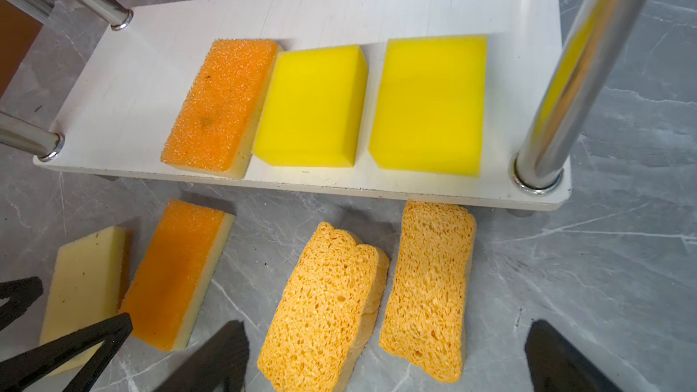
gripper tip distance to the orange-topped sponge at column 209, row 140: 8 inches
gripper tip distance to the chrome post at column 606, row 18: 4 inches
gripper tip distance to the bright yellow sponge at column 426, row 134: 5 inches
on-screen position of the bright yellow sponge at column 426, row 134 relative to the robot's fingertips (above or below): above
